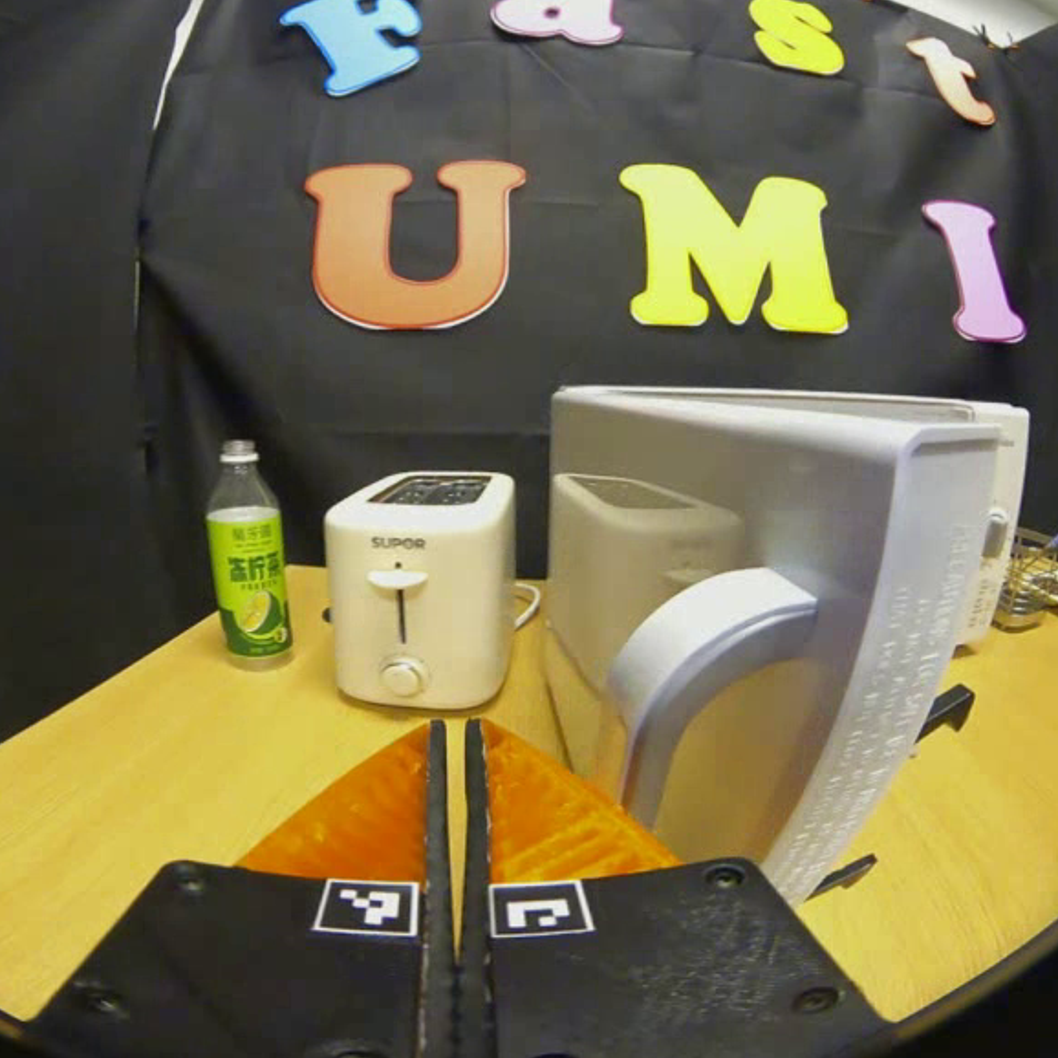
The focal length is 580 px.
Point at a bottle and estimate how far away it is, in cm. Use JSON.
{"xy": [240, 509], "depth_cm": 40.1}
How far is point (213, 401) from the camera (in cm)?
73.8
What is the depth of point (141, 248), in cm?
68.4
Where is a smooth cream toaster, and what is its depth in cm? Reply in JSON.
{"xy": [420, 533], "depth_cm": 34.9}
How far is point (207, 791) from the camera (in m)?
0.261
